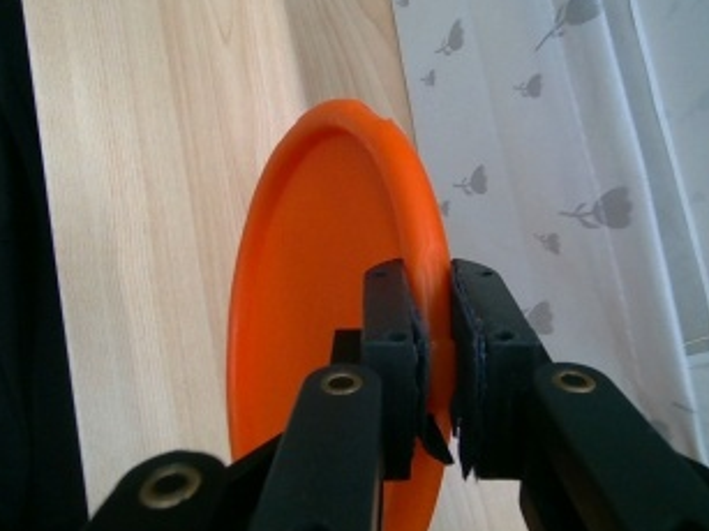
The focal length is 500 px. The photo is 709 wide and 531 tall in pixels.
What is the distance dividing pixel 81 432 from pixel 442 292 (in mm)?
280

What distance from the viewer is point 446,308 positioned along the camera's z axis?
99 mm

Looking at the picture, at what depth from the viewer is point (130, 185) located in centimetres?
33.5

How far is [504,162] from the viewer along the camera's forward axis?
0.928 feet

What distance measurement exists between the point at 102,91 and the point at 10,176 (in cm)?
9.0

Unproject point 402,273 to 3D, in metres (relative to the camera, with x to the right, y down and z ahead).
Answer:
(0.011, 0.002, 0.108)

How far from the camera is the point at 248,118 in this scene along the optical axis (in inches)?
14.37

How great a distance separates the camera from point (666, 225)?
451 mm

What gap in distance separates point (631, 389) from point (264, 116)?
29.3 cm

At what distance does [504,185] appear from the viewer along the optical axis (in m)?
0.28

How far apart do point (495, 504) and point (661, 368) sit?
215mm

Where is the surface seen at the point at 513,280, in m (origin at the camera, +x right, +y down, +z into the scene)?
(0.092, 0.009, 0.285)

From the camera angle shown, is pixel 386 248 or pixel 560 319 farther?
pixel 560 319

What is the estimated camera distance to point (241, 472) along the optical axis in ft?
0.21

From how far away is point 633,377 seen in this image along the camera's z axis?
21.1 centimetres

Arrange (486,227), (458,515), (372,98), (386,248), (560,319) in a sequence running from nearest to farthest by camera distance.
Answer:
(386,248) → (560,319) → (486,227) → (458,515) → (372,98)

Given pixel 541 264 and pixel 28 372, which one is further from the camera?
pixel 28 372

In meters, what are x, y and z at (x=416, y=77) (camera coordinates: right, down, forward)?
(0.048, -0.144, 0.381)

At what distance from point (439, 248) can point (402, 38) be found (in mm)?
337

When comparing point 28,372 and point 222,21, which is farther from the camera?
point 222,21

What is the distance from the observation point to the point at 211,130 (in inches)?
14.01

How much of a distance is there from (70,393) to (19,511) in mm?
76

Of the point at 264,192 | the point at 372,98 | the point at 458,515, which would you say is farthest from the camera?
the point at 372,98
